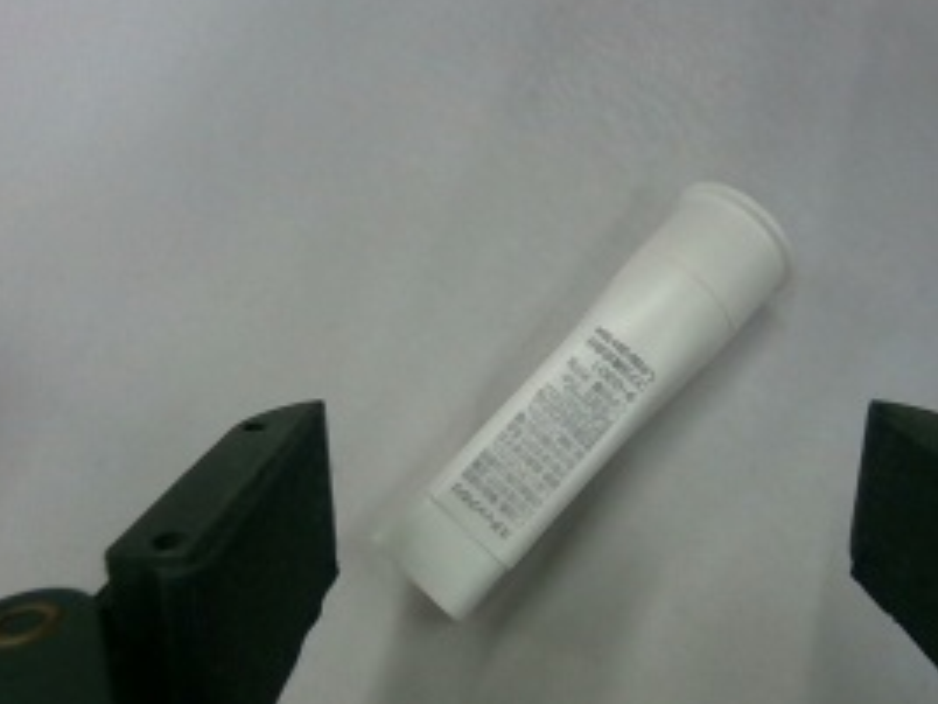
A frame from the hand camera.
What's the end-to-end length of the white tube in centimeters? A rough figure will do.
9 centimetres.
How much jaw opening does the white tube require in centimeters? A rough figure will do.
About 2 centimetres.
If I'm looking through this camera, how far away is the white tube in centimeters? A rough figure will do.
I'd estimate 13 centimetres.
